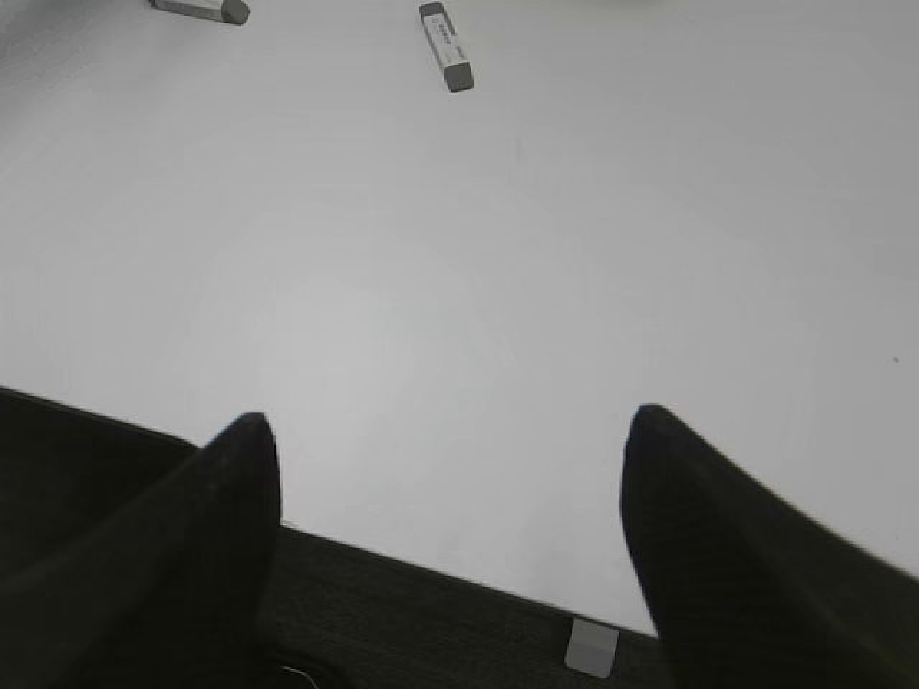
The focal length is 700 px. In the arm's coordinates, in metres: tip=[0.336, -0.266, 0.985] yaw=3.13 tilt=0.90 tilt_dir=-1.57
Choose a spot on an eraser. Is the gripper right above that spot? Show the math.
Eraser: pixel (438, 27)
Going straight down, the gripper lands at: (461, 648)
Gap right in the picture ≈ -0.007 m
Gap up in the picture ≈ 0.323 m
Picture right, in the arm's axes = (cos(yaw), sin(yaw)) = (cos(3.13), sin(3.13)) = (-1.000, 0.012)
Picture up, in the arm's axes = (-sin(yaw), cos(yaw)) = (-0.012, -1.000)
Move = gap right · picture right + gap up · picture up = -0.007 · (-1.000, 0.012) + 0.323 · (-0.012, -1.000) = (0.003, -0.323) m
Target = tip + move = (0.336, -0.266) + (0.003, -0.323) = (0.339, -0.589) m
Length of the move = √(0.003² + (-0.323)²) = 0.323 m
Lined up (within 0.02 m)? 0.323 ≥ 0.02, so no
